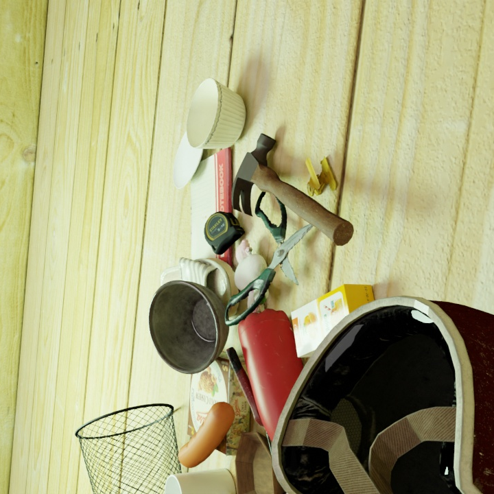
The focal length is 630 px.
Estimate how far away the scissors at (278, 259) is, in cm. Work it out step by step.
Opposite edges: (265, 193), (226, 324)
Real span across the line of sight ≈ 19.4 cm
Apparent span = √((265 - 226)² + (324 - 193)²) = 137 px
Depth = focal length · real span / apparent span = 630 · 19.4 / 137 = 89.2 cm
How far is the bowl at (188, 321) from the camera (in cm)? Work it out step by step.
Opposite edges: (188, 281), (188, 373)
Real span across the line of sight ≈ 14.4 cm
Apparent span = 373 - 281 = 92 px
Depth = focal length · real span / apparent span = 630 · 14.4 / 92 = 98.6 cm
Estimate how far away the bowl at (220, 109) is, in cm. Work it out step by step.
Opposite edges: (210, 78), (210, 149)
Real span across the line of sight ≈ 11.7 cm
Apparent span = 149 - 78 = 71 px
Depth = focal length · real span / apparent span = 630 · 11.7 / 71 = 103.8 cm
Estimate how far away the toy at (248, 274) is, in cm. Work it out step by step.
Opposite edges: (247, 240), (246, 306)
Real span across the line of sight ≈ 9.9 cm
Apparent span = √((247 - 246)² + (306 - 240)²) = 66 px
Depth = focal length · real span / apparent span = 630 · 9.9 / 66 = 94.5 cm
